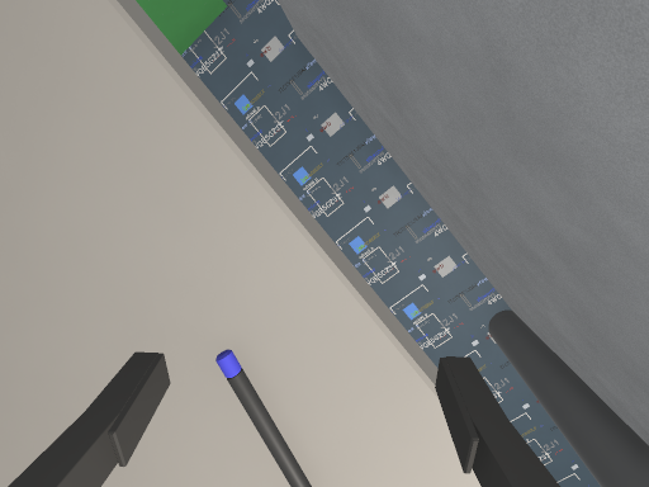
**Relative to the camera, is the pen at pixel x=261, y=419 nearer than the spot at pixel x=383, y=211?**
yes

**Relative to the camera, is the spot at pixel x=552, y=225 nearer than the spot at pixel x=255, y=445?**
no

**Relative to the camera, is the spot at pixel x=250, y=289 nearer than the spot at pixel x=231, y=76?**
yes

